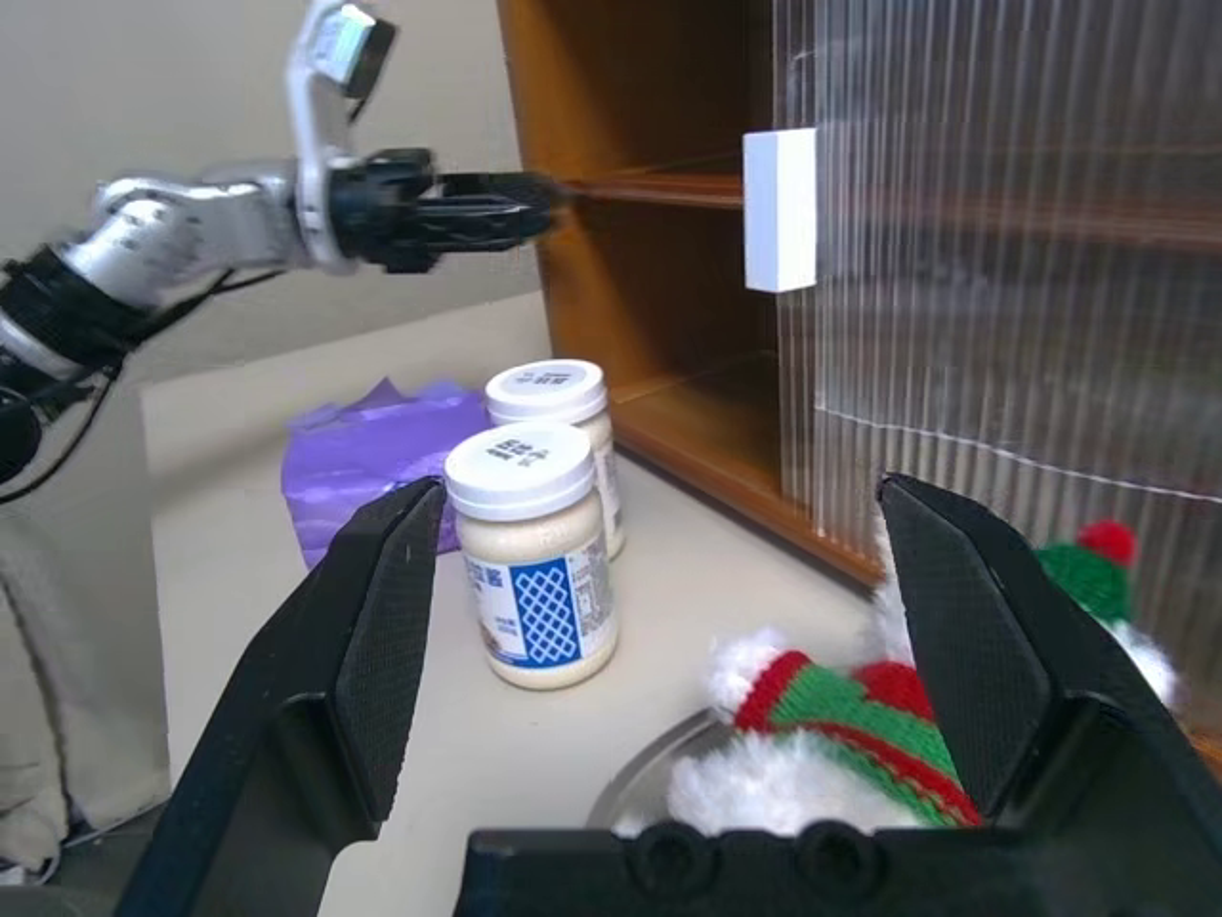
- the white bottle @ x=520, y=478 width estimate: 5 centimeters
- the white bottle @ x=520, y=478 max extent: 11 centimeters
